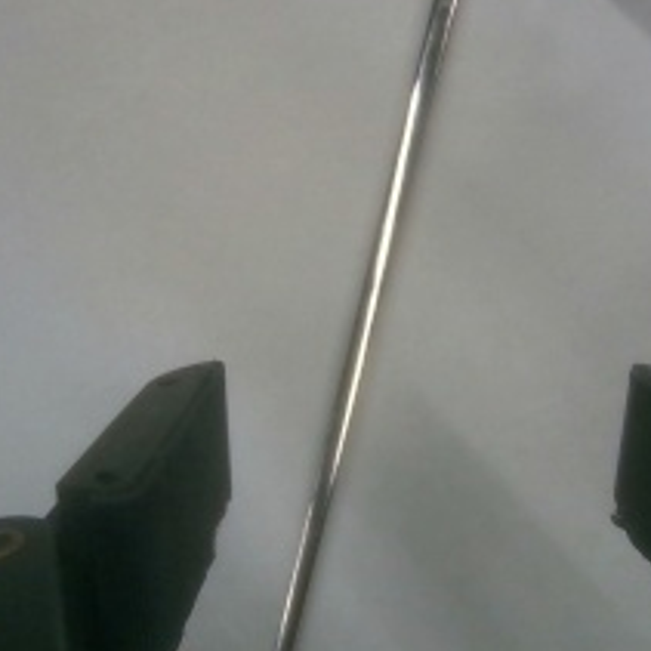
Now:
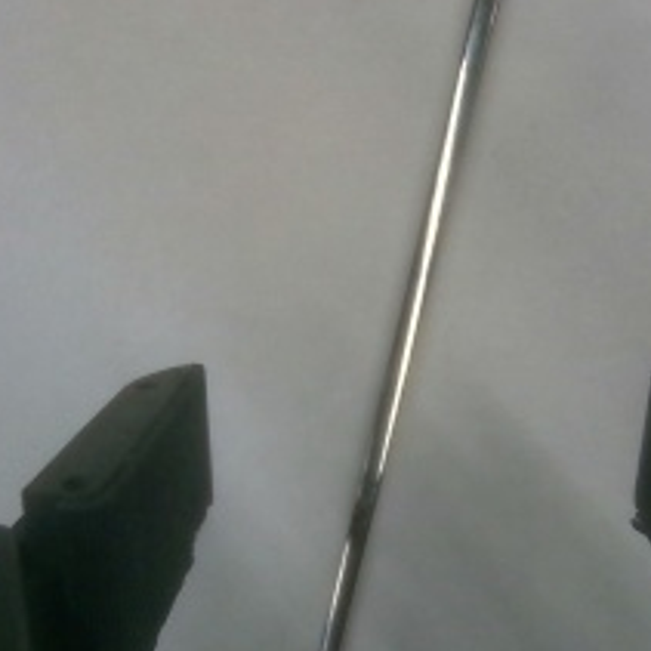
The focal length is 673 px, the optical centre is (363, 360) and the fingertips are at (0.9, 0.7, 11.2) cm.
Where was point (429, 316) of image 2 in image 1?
[383, 324]
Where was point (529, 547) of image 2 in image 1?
[470, 560]
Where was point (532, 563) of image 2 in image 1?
[472, 575]
